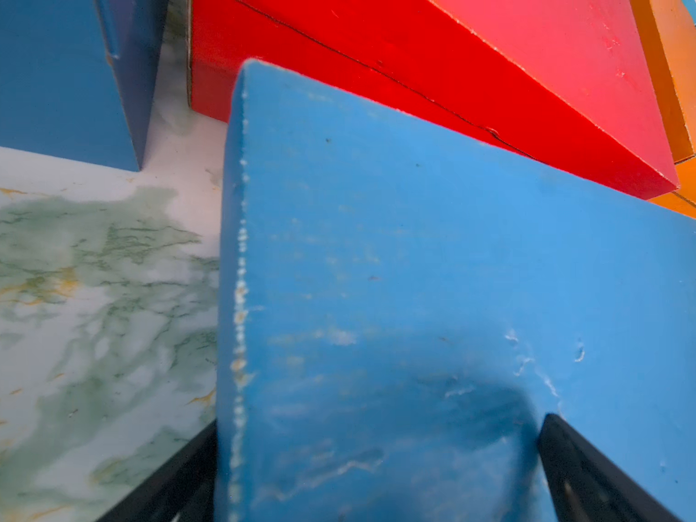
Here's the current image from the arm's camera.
- After a quarter turn counterclockwise, is the blue shoebox at x=42, y=73 above or below the red shoebox at x=529, y=75?
- below
- Suppose a laser rangefinder on the camera measures both. Which reflection returns later, the red shoebox at x=529, y=75 or the blue shoebox at x=42, y=73?
- the red shoebox
- Would pulling the blue shoebox at x=42, y=73 to the left bring it closer to the centre of the photo?
- no
- A time-of-flight sensor at the camera times light round trips. Which gives the shorter round trip: the red shoebox at x=529, y=75 or the blue shoebox at x=42, y=73?
- the blue shoebox
- If this photo were cut into a left photo and a right photo, which one, right or left, would the red shoebox at x=529, y=75 mostly be missing from?
- left
